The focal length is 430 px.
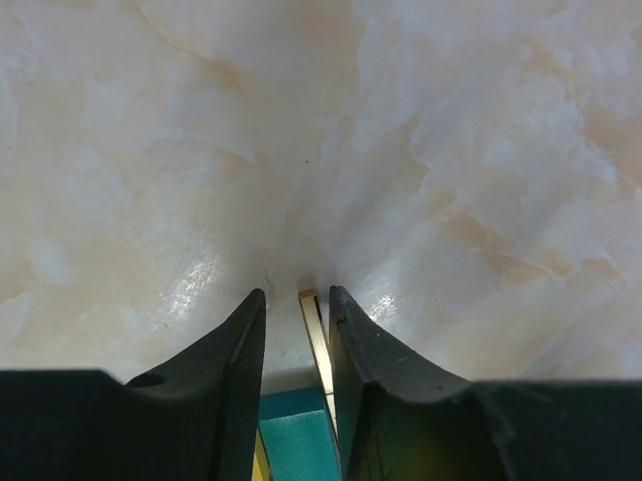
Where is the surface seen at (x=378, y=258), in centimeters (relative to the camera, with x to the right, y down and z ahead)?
(1.9, 0.6, 15.0)

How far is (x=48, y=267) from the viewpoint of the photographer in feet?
0.464

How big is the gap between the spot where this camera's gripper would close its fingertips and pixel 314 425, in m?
0.048

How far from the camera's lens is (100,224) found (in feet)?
0.454

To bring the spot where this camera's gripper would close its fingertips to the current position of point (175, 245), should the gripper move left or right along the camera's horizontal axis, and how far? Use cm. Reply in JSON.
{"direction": "left", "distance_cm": 4.1}

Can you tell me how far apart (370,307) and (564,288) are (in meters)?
0.070

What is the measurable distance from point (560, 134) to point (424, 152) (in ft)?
0.144

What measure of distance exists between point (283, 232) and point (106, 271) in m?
0.062

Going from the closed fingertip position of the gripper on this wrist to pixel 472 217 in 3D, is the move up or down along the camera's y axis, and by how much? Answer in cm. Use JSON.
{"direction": "up", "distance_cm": 2.7}

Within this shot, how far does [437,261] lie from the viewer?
0.500 feet

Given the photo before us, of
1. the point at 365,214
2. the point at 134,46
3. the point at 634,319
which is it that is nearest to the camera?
the point at 134,46

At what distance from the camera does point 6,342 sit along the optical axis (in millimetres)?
149

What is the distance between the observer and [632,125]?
0.143 meters

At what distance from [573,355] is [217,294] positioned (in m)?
0.136

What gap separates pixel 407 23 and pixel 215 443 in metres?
0.121

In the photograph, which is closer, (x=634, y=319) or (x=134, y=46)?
(x=134, y=46)

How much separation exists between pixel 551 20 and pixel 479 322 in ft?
0.329

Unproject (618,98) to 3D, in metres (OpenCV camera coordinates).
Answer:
(0.093, -0.044, 0.140)

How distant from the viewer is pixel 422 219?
14.7cm

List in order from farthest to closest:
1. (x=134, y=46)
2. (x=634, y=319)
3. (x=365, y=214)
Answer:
(x=634, y=319), (x=365, y=214), (x=134, y=46)

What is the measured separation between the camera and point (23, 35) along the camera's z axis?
4.69 inches

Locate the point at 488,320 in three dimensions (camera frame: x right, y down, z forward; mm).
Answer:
(61, 29, 161)

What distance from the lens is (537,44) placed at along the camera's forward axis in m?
0.132

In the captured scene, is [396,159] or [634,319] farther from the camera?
[634,319]

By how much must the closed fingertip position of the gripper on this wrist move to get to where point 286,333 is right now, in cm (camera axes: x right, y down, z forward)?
(-0.4, 1.4, 0.7)

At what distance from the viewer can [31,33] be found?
0.119 metres

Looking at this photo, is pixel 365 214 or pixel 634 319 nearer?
pixel 365 214
